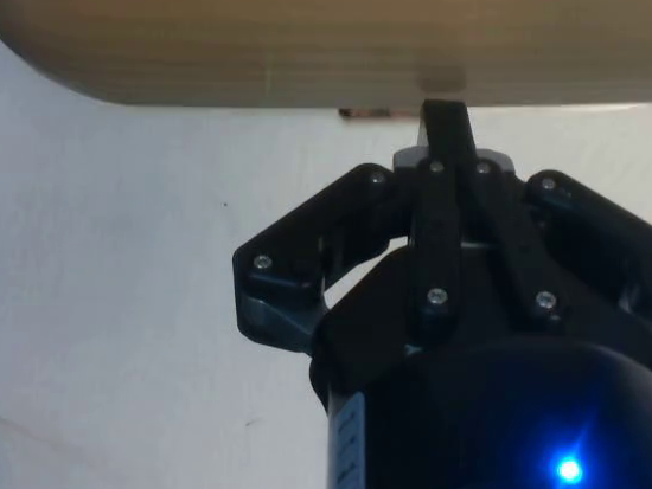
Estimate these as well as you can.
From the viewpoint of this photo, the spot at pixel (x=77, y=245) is 55 cm away.
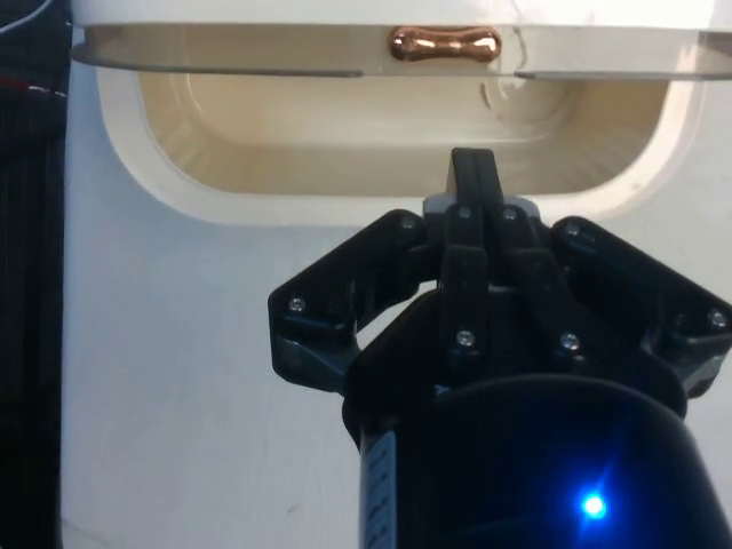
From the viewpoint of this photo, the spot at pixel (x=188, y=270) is 60 cm away.
